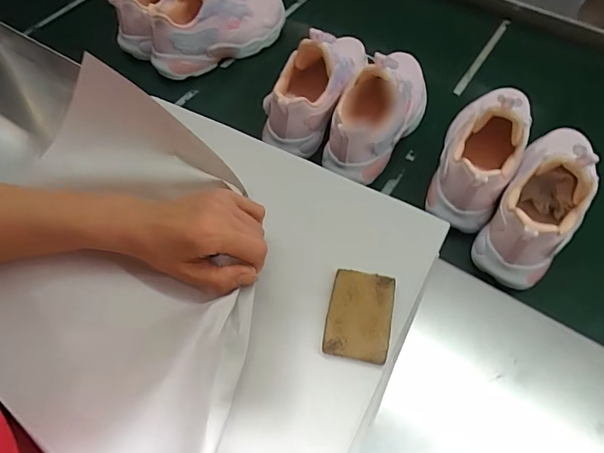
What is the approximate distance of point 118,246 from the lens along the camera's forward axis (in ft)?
1.158

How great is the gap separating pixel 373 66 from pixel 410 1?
1.386 ft

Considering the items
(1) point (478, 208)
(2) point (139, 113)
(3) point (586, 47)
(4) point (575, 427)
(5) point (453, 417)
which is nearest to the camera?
(2) point (139, 113)

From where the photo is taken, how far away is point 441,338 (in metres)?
1.159

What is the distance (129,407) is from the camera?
0.830 ft

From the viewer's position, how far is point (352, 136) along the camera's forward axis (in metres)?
0.464

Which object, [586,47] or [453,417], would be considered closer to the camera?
[586,47]

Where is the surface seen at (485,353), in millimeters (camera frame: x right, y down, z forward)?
(476, 329, 1119)

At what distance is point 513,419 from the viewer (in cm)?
109.0

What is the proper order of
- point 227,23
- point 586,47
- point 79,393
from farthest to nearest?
point 586,47
point 227,23
point 79,393

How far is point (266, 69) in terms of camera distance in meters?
0.644

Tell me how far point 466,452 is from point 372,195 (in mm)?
1014

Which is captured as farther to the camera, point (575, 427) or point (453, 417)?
point (453, 417)

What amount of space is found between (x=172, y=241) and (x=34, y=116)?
40.4cm

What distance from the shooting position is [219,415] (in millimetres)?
304

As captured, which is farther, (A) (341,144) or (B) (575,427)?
(B) (575,427)

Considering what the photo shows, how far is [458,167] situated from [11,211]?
0.408 metres

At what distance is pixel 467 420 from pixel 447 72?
89.4 centimetres

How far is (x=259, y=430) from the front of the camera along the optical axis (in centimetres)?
31.8

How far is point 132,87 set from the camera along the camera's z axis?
1.237ft

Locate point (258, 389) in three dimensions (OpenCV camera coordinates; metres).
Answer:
(-0.033, 0.124, 0.329)

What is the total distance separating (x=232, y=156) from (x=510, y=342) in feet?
3.048

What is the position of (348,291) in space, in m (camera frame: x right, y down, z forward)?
(0.039, 0.054, 0.357)
